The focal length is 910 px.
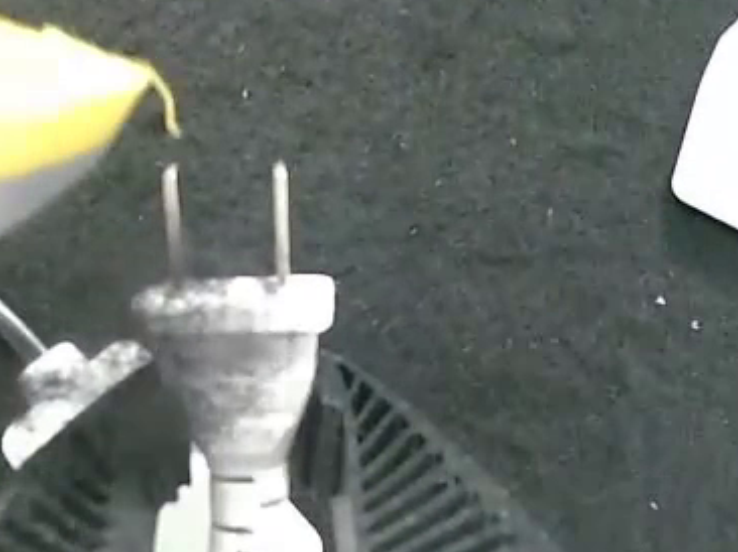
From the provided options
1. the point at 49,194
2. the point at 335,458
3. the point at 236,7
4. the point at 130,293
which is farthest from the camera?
the point at 236,7

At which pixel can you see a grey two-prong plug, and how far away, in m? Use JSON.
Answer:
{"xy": [230, 335], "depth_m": 0.111}

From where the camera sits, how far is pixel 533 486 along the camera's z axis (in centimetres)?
17.8

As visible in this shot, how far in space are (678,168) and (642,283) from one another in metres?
0.026

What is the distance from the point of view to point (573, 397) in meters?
0.185

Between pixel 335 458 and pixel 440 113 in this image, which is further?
pixel 440 113

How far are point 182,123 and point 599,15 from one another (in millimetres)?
99

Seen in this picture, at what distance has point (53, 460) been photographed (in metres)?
0.103

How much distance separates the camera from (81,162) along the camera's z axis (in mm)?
86

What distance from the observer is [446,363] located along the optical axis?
0.181 m

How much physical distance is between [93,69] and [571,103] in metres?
0.138

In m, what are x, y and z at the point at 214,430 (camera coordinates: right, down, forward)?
(-0.019, 0.020, 0.115)

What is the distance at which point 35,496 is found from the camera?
9.6cm

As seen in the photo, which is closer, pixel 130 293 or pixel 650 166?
pixel 130 293

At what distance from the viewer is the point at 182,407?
117 millimetres

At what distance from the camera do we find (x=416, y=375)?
0.178 metres

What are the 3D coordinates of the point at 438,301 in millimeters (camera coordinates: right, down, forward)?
(14, 5, 184)
